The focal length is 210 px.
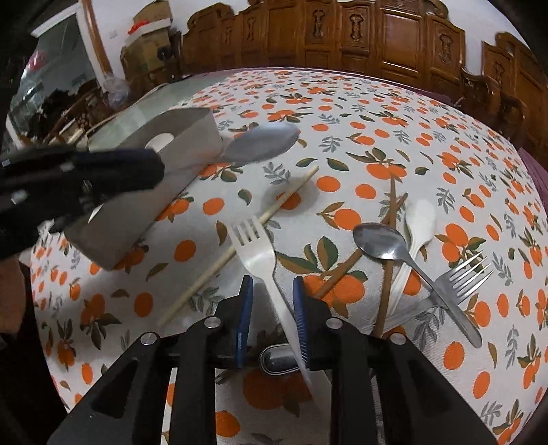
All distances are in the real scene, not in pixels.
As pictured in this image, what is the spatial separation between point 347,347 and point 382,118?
0.318 metres

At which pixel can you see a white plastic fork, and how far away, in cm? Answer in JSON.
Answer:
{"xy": [254, 253], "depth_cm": 14.9}

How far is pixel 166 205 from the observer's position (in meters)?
0.194

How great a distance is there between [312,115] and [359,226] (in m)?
0.203

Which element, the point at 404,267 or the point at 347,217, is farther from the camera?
the point at 347,217

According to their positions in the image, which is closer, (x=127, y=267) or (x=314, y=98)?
(x=127, y=267)

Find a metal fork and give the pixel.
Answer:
[462, 277]

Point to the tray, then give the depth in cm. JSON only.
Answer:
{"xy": [191, 137], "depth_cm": 18.7}

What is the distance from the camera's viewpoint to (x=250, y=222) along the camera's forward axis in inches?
6.52

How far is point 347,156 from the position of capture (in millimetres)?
204

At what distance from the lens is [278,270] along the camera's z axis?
141 millimetres

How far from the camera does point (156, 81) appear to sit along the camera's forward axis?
1280mm

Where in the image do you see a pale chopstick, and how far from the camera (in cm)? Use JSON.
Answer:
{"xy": [218, 263], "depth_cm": 15.0}

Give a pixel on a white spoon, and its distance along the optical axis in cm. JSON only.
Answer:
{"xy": [419, 219], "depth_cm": 13.1}

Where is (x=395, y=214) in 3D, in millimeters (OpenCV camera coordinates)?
(100, -14, 152)

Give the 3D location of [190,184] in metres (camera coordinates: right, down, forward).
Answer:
(-0.088, -0.050, 0.211)

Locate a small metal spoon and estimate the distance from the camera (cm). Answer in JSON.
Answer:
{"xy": [380, 239], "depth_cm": 13.7}

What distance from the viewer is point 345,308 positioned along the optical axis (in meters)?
0.119

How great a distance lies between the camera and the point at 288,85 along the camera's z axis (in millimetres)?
384

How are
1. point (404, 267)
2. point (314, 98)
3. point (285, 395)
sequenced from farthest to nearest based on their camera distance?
point (314, 98) → point (404, 267) → point (285, 395)

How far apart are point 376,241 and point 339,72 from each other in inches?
42.83

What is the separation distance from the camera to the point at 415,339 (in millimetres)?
97

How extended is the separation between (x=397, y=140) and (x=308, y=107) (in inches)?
5.84
